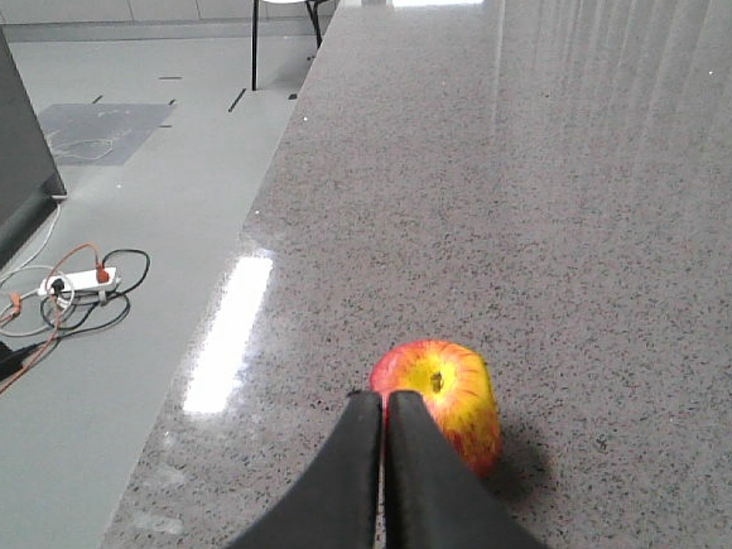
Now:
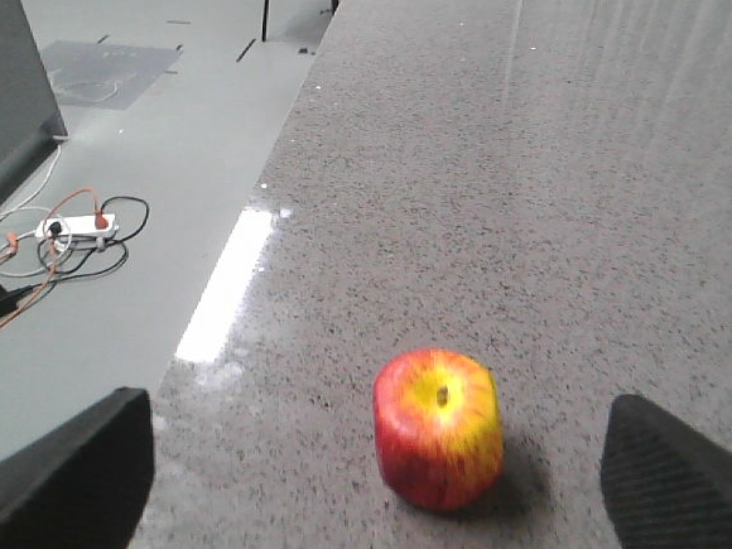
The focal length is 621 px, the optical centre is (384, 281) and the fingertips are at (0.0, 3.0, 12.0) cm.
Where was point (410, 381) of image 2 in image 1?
[405, 370]
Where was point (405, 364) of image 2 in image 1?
[399, 354]
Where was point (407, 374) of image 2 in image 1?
[401, 363]
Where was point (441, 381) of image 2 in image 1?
[434, 368]
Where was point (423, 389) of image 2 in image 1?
[417, 376]
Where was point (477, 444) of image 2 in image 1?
[473, 423]
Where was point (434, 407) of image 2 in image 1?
[429, 392]
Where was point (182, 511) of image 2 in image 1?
[190, 517]
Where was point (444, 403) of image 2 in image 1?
[439, 388]
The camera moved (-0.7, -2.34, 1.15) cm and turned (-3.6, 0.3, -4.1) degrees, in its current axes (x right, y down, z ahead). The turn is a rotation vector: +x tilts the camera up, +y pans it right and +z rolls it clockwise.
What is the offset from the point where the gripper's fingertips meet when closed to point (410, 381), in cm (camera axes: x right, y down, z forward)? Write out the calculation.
Match in image 1: (405, 370)
Lens distortion: small
Corrected for the turn = (405, 370) rotated by (3.6, -0.3, 4.1) degrees = (397, 332)
Disparity in y = 332 - 381 = -49 px
Pixels from centre = 332 - 281 = 51 px
Depth = (focal length × move down - pixels from centre × move ahead) / disparity = (621 × (-2.34) - 51 × 1.15) / (-49) = (-1453.14 - 58.65) / (-49) = -1511.79 / (-49) = 30.9 cm
Right of the camera = (x - centre x) × depth / focal length = (410 - 384) × 30.9 / 621 = 1.3 cm
Down from the camera = (y - centre y) × depth / focal length = (381 - 281) × 30.9 / 621 = 5.0 cm
Offset = (right, down, depth) - fingertips = (1.3, 5.0, 30.9) - (0.0, 3.0, 12.0) = (1.3, 2.0, 18.9) cm
Is that point where the fingertips would close? no
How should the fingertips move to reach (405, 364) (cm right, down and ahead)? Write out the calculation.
Match in image 1: (399, 354)
Lens distortion: small
Corrected for the turn = (399, 354) rotated by (3.6, -0.3, 4.1) degrees = (392, 315)
Disparity in y = 315 - 364 = -49 px
Pixels from centre = 315 - 281 = 34 px
Depth = (focal length × move down - pixels from centre × move ahead) / disparity = (621 × (-2.34) - 34 × 1.15) / (-49) = (-1453.14 - 39.1) / (-49) = -1492.24 / (-49) = 30.5 cm
Right of the camera = (x - centre x) × depth / focal length = (405 - 384) × 30.5 / 621 = 1.0 cm
Down from the camera = (y - centre y) × depth / focal length = (364 - 281) × 30.5 / 621 = 4.1 cm
Offset = (right, down, depth) - fingertips = (1.0, 4.1, 30.5) - (0.0, 3.0, 12.0) = (1.0, 1.1, 18.5) cm
Is that point where the fingertips would close? no
